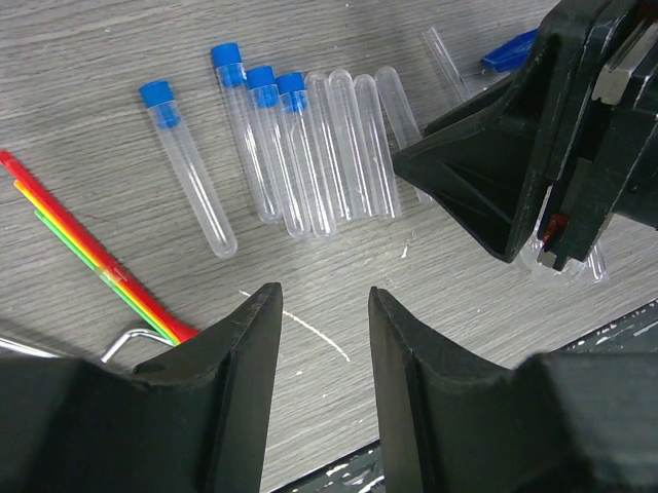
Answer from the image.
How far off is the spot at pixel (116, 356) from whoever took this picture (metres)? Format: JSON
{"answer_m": 0.197}
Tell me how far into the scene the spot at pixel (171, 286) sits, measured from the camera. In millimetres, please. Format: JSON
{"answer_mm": 200}
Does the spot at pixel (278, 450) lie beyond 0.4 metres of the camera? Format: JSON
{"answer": false}
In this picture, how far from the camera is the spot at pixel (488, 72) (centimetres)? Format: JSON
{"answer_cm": 23.5}
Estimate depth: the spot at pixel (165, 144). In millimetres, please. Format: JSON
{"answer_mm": 186}
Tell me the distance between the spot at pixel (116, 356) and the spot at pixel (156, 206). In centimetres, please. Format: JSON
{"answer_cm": 7.7}
